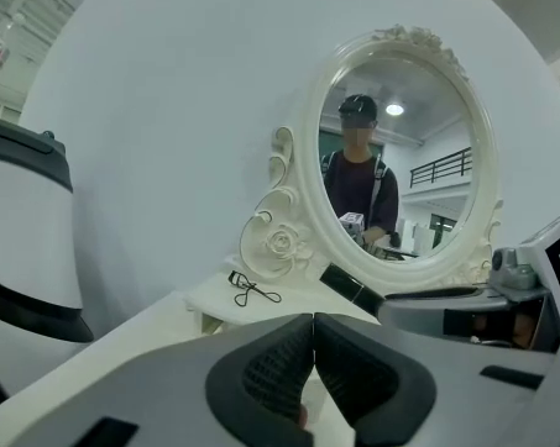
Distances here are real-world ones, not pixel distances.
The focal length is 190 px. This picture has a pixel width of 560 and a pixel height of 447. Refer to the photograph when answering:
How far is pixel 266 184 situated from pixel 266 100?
0.650 feet

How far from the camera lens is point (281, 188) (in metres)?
0.369

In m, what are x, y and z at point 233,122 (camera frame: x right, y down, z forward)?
(-0.114, -0.232, 0.408)

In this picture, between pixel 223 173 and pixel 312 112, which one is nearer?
pixel 312 112

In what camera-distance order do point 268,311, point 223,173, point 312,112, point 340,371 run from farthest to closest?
1. point 223,173
2. point 312,112
3. point 268,311
4. point 340,371

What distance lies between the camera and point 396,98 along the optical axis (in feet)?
1.225

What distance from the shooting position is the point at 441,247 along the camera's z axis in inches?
14.06

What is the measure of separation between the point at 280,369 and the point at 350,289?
108 millimetres

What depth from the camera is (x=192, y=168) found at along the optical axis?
431mm

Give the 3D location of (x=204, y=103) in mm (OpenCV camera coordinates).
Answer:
(-196, -296, 415)

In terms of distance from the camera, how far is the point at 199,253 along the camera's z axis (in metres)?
0.442

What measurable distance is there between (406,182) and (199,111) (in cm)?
53.8

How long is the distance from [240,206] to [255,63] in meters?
0.360

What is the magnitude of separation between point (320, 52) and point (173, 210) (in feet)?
1.723

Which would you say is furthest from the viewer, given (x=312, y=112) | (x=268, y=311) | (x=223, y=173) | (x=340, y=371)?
(x=223, y=173)

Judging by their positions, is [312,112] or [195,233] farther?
[195,233]

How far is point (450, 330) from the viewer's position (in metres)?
0.089

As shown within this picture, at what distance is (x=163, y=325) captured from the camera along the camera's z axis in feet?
1.010

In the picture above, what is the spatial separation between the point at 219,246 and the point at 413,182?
1.622ft

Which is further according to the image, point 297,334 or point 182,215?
point 182,215

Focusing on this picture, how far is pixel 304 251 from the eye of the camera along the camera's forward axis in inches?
14.84

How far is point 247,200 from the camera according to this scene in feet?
1.363

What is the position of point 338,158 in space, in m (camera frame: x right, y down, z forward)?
(0.126, -0.146, 0.389)
